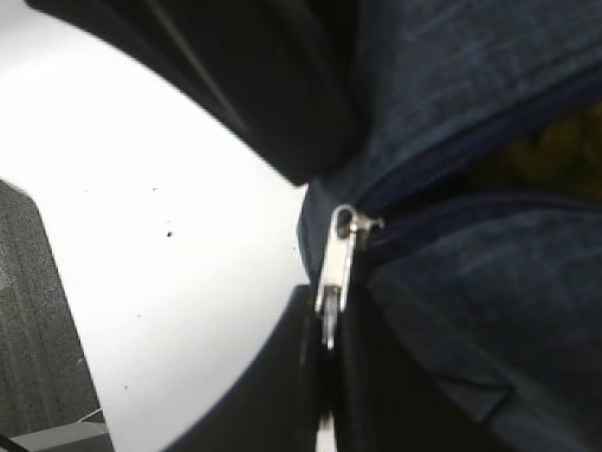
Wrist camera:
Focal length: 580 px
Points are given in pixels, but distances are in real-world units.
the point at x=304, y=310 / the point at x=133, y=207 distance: 27.4 cm
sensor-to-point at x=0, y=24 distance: 45.9 cm
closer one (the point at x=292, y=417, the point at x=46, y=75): the point at x=292, y=417
